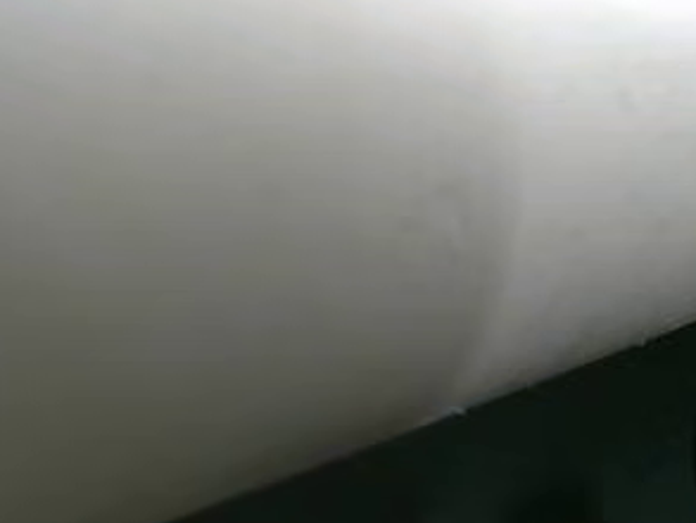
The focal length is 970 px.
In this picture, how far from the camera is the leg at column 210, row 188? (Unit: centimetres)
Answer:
4.4
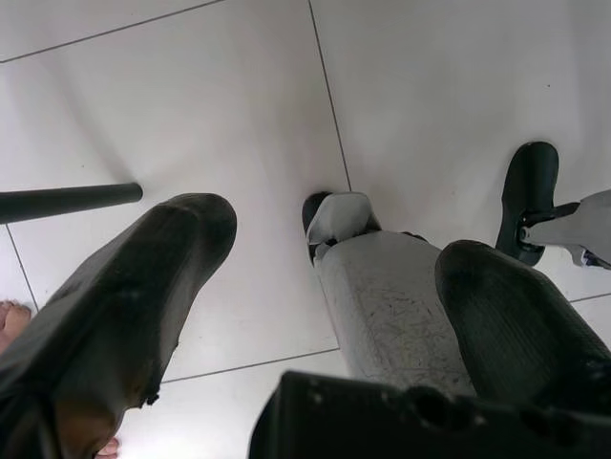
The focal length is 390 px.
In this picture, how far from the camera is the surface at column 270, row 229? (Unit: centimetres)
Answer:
59.8
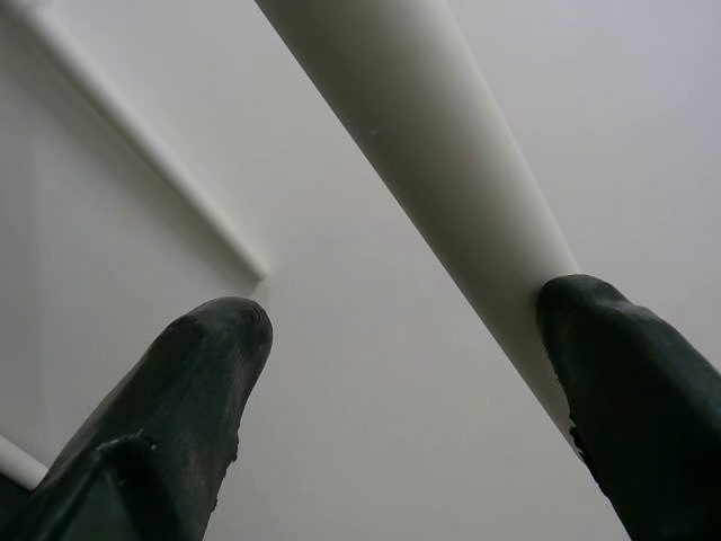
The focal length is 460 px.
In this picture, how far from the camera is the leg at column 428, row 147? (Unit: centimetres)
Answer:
8.4
